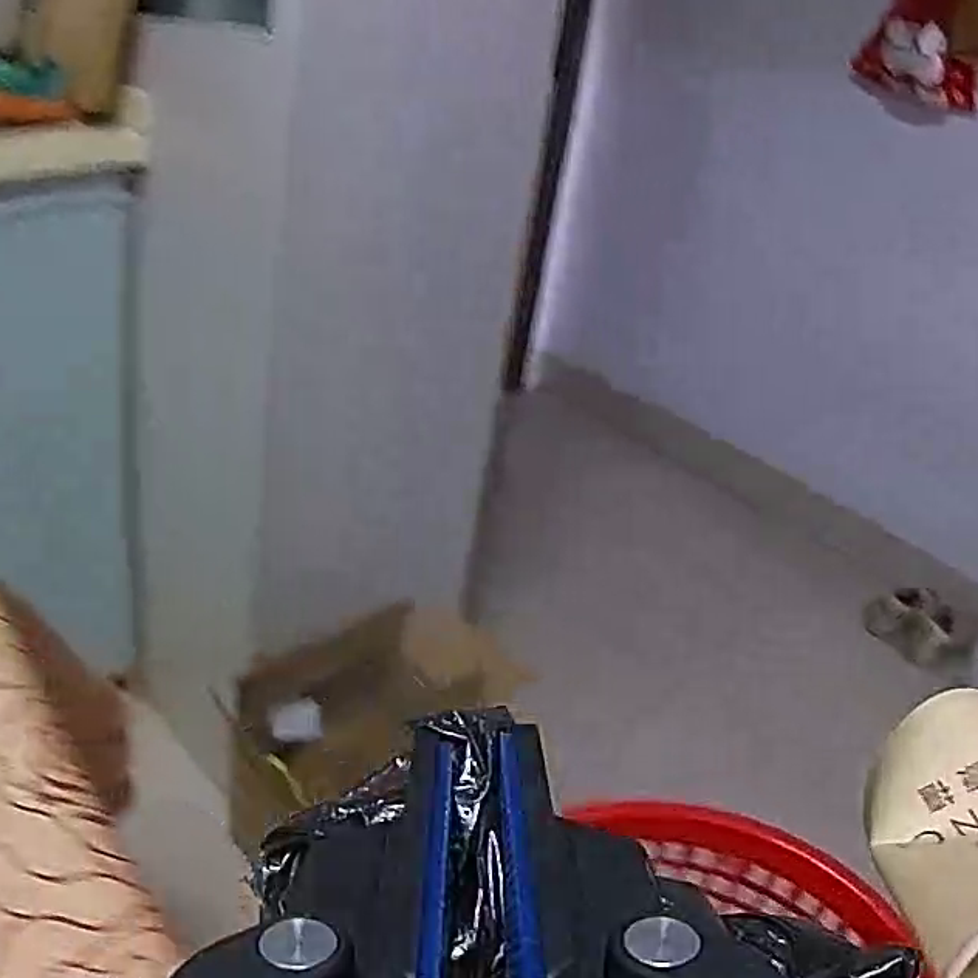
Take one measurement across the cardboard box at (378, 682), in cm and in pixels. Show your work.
Actual size ~ 33.3 cm
Edges: (234, 768), (474, 627)
Size in pixels = sqrt((474 - 234)**2 + (768 - 627)**2) = 278 px
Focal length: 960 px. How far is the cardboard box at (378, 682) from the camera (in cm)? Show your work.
Depth = focal length * actual size / size in pixels = 960 * 33.3 / 278 = 115.0 cm
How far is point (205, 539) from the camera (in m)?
1.014
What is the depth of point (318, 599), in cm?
104.0
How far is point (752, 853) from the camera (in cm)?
36.4
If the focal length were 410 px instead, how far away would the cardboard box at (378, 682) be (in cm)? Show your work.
Depth = focal length * actual size / size in pixels = 410 * 33.3 / 278 = 49.1 cm
